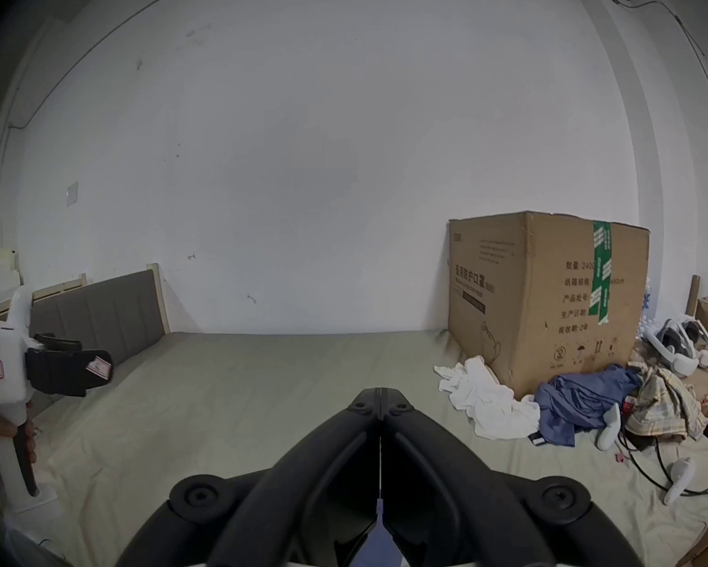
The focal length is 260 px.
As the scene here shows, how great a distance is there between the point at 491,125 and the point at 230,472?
1.544 metres

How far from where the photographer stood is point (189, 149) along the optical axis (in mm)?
1065

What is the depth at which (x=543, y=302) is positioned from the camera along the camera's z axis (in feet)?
1.618

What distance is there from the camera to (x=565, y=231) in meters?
0.457

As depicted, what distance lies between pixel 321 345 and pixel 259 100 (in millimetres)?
1179

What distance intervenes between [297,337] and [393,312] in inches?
17.52

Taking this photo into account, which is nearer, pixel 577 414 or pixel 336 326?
pixel 577 414

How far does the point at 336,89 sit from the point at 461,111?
1.925ft

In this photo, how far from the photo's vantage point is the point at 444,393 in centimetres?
64.8

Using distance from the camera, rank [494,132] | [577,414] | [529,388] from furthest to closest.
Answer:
[494,132] → [529,388] → [577,414]

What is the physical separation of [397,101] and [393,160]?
0.297 metres

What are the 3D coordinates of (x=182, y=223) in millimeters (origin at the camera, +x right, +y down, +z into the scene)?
(-896, -305, 1143)

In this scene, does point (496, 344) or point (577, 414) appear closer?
point (577, 414)

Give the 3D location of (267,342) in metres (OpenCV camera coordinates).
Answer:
(-0.383, 0.256, 1.083)

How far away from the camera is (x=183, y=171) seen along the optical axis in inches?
42.96

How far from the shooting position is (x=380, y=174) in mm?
1048

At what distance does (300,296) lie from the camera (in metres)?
1.171

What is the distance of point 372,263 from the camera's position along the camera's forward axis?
112.5 centimetres

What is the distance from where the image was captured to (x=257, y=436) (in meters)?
0.514

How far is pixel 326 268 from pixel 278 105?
81.6cm

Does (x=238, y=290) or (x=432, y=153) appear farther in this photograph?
(x=238, y=290)

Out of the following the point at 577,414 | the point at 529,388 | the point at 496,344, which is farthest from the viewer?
the point at 496,344

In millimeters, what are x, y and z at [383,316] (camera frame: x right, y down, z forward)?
(133, 151, 1167)
